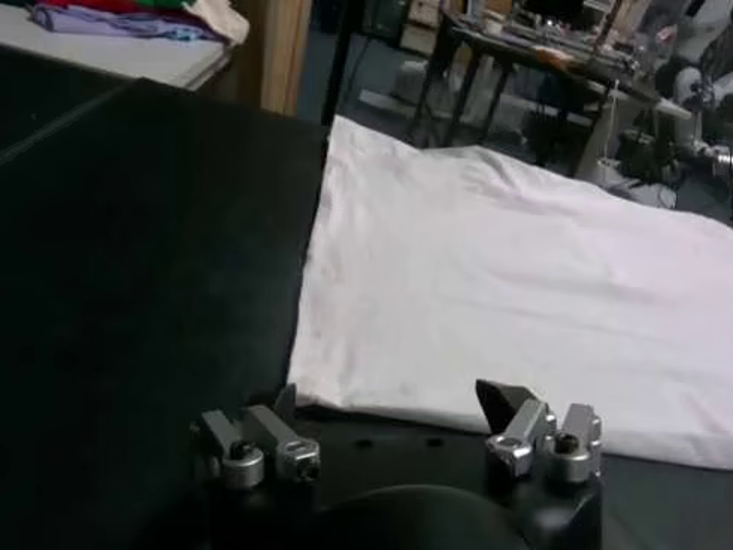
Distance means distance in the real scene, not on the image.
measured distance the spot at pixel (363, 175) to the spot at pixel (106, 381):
33.5 cm
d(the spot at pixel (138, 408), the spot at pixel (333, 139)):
39.9 cm
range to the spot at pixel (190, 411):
24.0 cm
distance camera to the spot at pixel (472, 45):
212.2 cm
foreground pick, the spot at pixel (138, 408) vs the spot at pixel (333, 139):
The spot at pixel (138, 408)
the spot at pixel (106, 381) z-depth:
24.1 cm
